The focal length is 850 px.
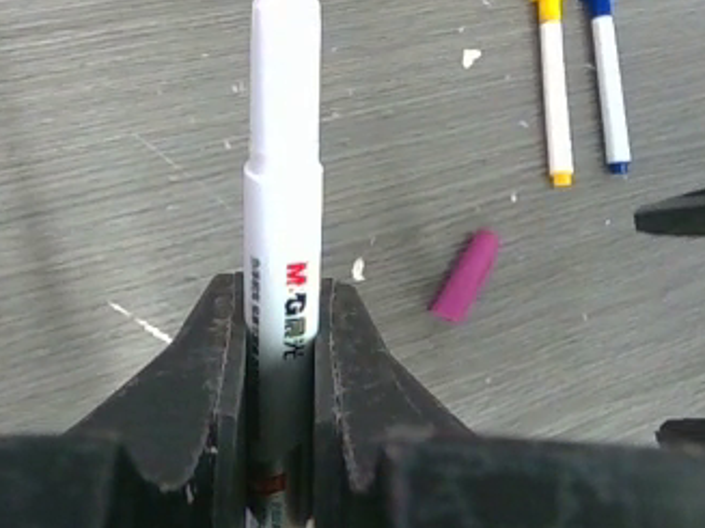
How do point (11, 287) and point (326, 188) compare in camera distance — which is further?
point (326, 188)

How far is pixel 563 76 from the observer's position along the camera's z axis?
37.3 centimetres

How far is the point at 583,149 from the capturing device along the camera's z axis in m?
0.383

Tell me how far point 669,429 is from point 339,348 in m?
0.171

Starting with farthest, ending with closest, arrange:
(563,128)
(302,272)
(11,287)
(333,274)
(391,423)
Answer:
(563,128) > (333,274) > (11,287) > (302,272) > (391,423)

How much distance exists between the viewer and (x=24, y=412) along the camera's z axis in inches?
11.13

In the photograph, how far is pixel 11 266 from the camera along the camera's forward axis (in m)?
0.283

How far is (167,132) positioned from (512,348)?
0.548ft

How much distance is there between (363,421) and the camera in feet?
0.290

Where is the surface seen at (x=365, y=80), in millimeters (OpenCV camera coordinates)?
(5, -75, 342)

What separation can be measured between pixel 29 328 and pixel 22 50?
0.098m

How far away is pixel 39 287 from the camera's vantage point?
28.7 cm

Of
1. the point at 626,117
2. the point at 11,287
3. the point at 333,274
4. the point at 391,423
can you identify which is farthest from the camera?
the point at 626,117

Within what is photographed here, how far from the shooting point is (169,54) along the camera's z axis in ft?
1.016

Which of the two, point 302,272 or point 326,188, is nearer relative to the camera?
point 302,272

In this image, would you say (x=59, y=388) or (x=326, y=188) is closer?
(x=59, y=388)

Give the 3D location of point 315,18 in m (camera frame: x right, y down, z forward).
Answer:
(-0.004, -0.028, 0.095)

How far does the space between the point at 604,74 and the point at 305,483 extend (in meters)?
0.307

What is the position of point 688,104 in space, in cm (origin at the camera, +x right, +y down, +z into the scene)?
(16.0, -7.6, 41.0)

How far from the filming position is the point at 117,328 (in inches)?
11.67

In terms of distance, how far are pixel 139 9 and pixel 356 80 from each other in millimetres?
91

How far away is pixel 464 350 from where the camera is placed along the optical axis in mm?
352

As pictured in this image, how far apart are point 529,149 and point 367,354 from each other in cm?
27.9
